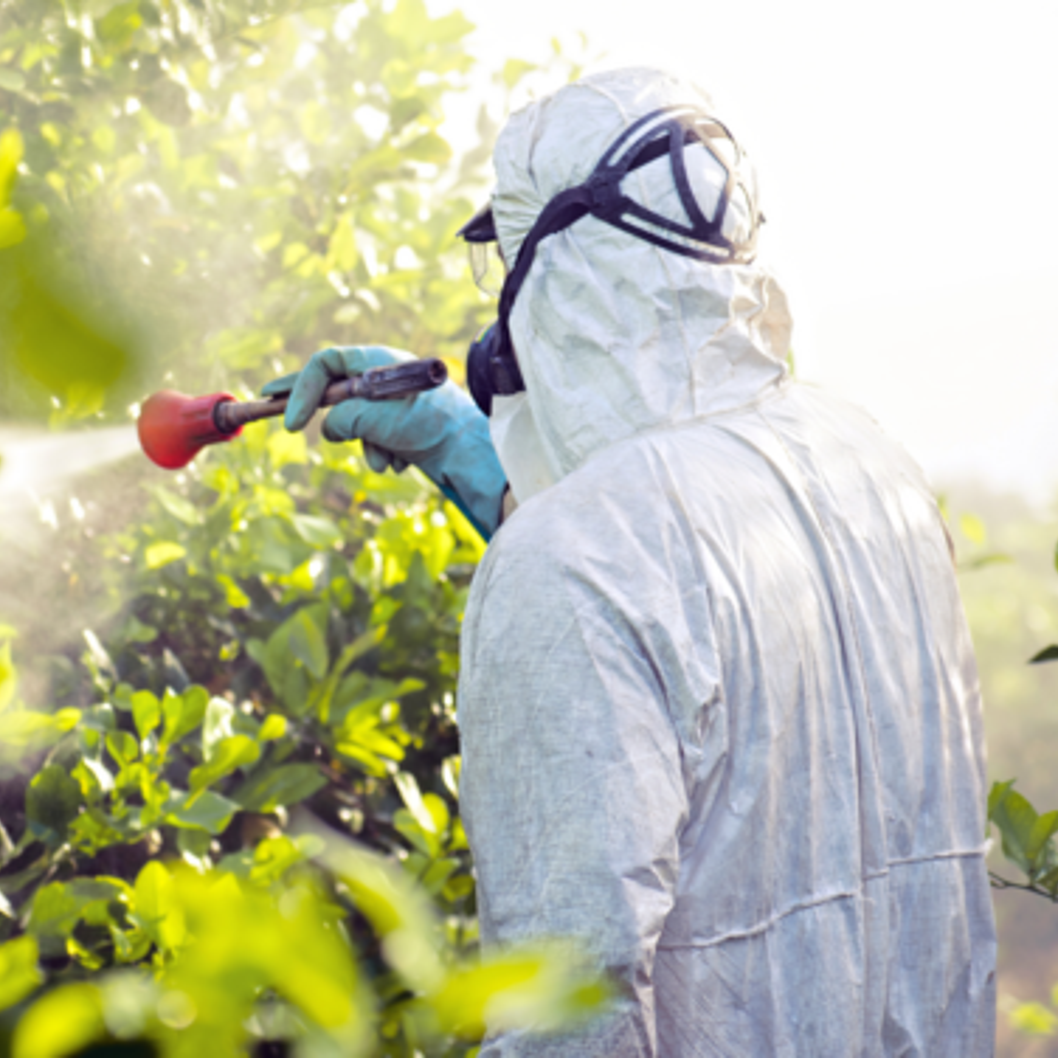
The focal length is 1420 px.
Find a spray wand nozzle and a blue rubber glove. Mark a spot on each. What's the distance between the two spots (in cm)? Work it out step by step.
Spray wand nozzle: at (232, 415), depth ≈ 126.5 cm
Blue rubber glove: at (403, 429), depth ≈ 134.4 cm
Gap in the image plane ≈ 15.8 cm
Depth gap = 134.4 - 126.5 = 7.9 cm
Distance = sqrt(gap in the image plane^2 + depth gap^2) = sqrt(15.8^2 + 7.9^2) = 17.7 cm
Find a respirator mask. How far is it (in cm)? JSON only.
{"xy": [626, 215], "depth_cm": 102.0}
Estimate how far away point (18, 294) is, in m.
0.496
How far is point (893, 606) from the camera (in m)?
0.988
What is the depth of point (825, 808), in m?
0.929
